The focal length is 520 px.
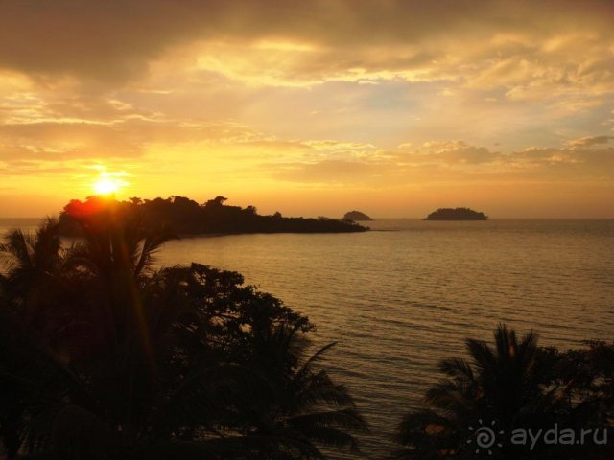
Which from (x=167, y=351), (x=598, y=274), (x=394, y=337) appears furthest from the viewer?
(x=598, y=274)

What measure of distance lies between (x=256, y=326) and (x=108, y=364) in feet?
32.2

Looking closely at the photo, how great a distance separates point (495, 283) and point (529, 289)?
25.5 feet

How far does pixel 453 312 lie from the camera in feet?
156

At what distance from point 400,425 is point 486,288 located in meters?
53.8

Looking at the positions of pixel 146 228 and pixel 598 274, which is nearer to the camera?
pixel 146 228

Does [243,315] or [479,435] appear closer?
[479,435]

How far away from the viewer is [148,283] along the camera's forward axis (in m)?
15.0

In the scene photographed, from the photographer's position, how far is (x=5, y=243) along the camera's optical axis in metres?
17.1

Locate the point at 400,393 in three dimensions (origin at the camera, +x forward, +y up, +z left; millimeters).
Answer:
(26781, -8378, -4791)

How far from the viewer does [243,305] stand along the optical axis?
803 inches

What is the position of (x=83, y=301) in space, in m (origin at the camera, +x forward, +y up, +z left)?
(14.84, -2.03, 6.33)

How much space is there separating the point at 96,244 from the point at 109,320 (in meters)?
4.33

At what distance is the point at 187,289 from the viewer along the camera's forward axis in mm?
20156

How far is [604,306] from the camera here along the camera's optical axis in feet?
164

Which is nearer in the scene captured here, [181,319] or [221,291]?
[181,319]

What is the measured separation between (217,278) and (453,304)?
35.7 m

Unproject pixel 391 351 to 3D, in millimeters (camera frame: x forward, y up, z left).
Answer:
(34531, -8015, -5607)

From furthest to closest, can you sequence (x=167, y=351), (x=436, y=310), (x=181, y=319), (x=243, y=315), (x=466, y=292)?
(x=466, y=292) > (x=436, y=310) > (x=243, y=315) > (x=181, y=319) > (x=167, y=351)

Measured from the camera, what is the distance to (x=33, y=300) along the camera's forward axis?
1425cm

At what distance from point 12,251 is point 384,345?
83.3ft

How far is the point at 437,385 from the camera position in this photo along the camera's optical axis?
1424cm

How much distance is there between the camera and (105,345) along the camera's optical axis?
38.8 ft
